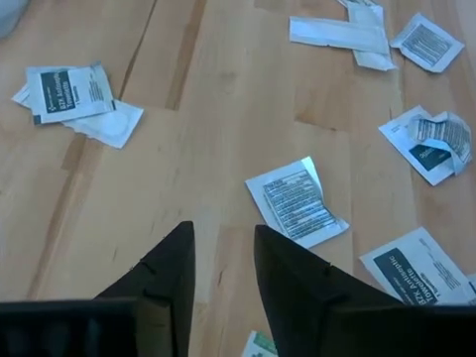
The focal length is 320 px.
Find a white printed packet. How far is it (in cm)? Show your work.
Location: (424, 43)
Endpoints: (404, 28), (450, 61)
Size in pixels = sqrt((450 - 404)^2 + (61 - 28)^2) = 57 px
True size ≈ 5.0 cm
Depth = focal length * true size / size in pixels = 320 * 5.0 / 57 = 28.1 cm
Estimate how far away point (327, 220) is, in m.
0.210
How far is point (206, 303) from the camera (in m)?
0.184
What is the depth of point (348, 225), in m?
0.211
